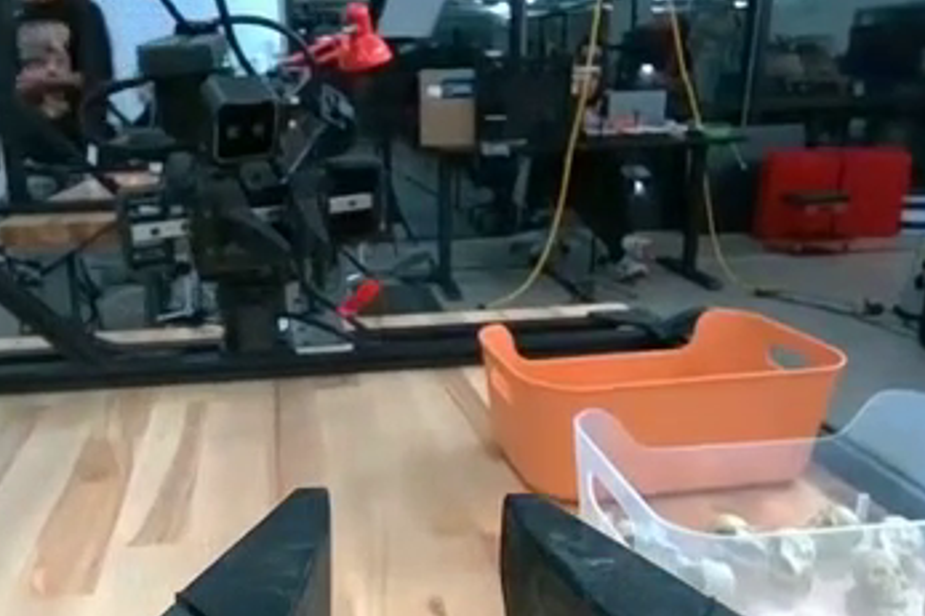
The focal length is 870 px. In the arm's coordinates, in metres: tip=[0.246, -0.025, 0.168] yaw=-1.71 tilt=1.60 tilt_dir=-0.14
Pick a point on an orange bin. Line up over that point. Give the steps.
Orange bin: at (734, 388)
Going straight down, the gripper lands: below the image
Gap right in the image ≈ 0.204 m
Gap up in the image ≈ 0.370 m
Image right, in the arm's axes = (cos(yaw), sin(yaw)) = (cos(-1.71), sin(-1.71)) = (-0.139, -0.990)
Image up, in the arm's axes = (-sin(yaw), cos(yaw)) = (0.990, -0.139)
Move = gap right × image right + gap up × image up = 0.204 × (-0.139, -0.990) + 0.370 × (0.990, -0.139) = (0.338, -0.253) m
Target = tip + move = (0.246, -0.025) + (0.338, -0.253) = (0.584, -0.278) m
Length of the move = √(0.338² + (-0.253)²) = 0.422 m
Lined up already (within 0.02 m)? 0.422 ≥ 0.02, so no
